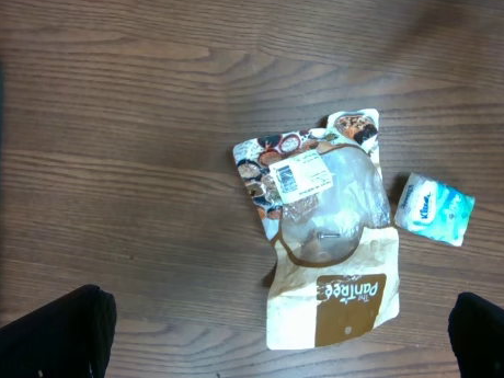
(1) Range to the small teal packet seen at [435, 208] in cm? No need to be exact.
Solution: 33 cm, roughly.
(2) I need the distance between the fingertips and the white label seen at [301, 174]. Use cm. No need to be exact.
Solution: About 23 cm straight-line.
(3) For alignment with the small teal packet seen at [435, 208], what lateral step should the arm take in cm? No need to be exact.
Solution: 15 cm right, roughly.
